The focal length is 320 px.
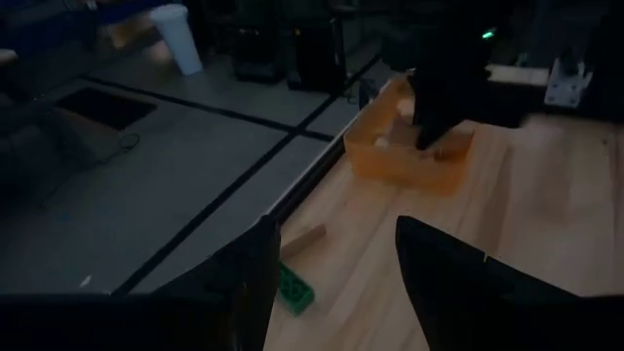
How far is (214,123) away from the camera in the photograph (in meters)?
2.46

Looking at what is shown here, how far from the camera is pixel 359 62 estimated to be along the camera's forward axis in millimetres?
2875

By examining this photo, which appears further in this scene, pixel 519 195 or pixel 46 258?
pixel 46 258

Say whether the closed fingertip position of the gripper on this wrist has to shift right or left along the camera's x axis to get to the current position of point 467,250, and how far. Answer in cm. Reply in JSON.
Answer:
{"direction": "right", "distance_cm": 2.9}

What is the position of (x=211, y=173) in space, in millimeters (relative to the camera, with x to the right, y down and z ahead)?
(-649, -34, 1987)

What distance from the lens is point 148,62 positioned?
12.227 ft

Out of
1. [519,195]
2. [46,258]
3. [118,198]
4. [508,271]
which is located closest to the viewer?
[508,271]

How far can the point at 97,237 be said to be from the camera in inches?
68.07

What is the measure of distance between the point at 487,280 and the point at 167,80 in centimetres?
373.4

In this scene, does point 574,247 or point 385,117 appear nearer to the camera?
point 574,247

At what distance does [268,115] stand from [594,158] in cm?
213.1

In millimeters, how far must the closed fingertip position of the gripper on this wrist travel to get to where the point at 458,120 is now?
284

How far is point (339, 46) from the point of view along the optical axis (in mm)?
2354

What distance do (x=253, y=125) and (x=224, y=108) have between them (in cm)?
44.2

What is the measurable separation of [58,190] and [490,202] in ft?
8.51

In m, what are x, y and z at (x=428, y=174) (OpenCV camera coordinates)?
(0.166, -0.006, 0.458)

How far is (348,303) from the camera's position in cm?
36.9

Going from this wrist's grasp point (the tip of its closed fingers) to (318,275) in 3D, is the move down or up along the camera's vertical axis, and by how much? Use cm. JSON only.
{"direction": "down", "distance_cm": 10.5}

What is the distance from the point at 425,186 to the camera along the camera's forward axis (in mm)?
476

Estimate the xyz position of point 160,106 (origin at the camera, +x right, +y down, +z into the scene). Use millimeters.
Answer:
(-1388, -647, 2834)

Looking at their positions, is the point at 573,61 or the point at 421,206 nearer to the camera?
the point at 421,206

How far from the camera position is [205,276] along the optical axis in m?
0.06

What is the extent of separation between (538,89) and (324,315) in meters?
0.59

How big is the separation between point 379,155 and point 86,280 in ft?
5.53

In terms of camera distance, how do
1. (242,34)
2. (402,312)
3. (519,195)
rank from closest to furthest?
(402,312) → (519,195) → (242,34)

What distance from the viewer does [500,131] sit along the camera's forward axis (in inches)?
22.01

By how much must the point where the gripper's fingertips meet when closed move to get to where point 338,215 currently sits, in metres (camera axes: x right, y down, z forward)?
(0.027, 0.037, 0.362)
